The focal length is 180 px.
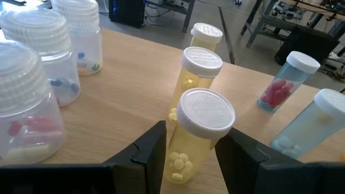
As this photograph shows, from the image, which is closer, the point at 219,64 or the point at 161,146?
the point at 161,146

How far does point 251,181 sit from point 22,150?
0.396 ft

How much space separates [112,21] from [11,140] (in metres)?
2.812

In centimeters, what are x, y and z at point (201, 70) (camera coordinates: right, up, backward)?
(1.5, 1.6, -10.4)

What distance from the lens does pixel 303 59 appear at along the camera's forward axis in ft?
0.518

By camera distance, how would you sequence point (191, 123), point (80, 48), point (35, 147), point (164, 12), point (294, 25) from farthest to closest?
point (164, 12), point (294, 25), point (80, 48), point (35, 147), point (191, 123)

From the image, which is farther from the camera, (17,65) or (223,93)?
(223,93)

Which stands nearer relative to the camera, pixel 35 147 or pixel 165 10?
pixel 35 147

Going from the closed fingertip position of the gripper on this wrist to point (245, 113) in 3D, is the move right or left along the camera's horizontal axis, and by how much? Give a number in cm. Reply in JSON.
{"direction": "right", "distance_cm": 6.1}

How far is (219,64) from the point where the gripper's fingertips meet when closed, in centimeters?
4.2

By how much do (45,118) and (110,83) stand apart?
0.250 ft

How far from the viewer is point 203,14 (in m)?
3.505

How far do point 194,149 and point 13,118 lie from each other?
8.6 cm

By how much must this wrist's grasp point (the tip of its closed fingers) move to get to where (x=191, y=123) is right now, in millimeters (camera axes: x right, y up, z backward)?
(-4, 8, 41)

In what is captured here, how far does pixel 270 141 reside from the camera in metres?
0.160

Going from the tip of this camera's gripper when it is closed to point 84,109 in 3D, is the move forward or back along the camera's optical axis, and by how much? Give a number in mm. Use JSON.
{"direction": "forward", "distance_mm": 28}

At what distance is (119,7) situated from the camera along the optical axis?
239.4 cm

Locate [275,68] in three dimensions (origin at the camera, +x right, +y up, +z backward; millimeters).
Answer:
(1459, 425, -2541)

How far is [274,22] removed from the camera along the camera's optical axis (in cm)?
263.3

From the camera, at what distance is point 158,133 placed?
8.4cm

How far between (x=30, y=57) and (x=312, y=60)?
0.210 metres

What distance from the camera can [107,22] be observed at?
8.130 feet

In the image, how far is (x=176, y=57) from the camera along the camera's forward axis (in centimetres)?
22.9

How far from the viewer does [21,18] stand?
0.096 meters

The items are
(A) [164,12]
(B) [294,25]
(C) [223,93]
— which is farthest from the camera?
(A) [164,12]

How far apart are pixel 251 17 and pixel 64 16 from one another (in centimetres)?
358.8

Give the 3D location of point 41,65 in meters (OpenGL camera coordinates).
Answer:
(-0.066, 0.015, -0.084)
